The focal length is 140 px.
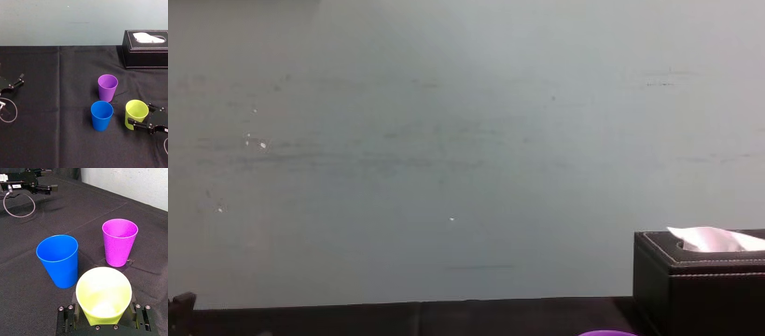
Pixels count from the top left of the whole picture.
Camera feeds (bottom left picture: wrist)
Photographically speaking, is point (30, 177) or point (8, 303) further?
point (30, 177)

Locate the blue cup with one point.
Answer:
(58, 259)

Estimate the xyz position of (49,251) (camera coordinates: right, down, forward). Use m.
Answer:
(-0.059, -0.001, 0.242)

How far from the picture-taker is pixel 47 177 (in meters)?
0.809

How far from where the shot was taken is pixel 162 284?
0.243 meters

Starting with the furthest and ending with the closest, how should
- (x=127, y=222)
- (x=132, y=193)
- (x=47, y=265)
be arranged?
(x=132, y=193) → (x=127, y=222) → (x=47, y=265)

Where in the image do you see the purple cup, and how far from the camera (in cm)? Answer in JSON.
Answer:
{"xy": [119, 241], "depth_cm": 22.5}

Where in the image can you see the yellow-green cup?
[104, 294]

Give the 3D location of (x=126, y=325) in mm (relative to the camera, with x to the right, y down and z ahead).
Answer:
(60, 105, 189)

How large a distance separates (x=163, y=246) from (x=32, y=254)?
1.021ft

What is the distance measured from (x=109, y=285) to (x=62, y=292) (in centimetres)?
10.3

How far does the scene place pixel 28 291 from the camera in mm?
255

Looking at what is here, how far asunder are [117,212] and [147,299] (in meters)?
0.315

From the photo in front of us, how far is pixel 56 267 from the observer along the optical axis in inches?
7.93

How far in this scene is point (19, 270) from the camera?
0.973ft

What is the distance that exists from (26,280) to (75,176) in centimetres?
93.8

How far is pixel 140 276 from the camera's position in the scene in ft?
0.852

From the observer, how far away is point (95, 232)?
0.381m

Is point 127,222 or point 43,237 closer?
point 127,222

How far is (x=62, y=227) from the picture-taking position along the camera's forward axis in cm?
41.0
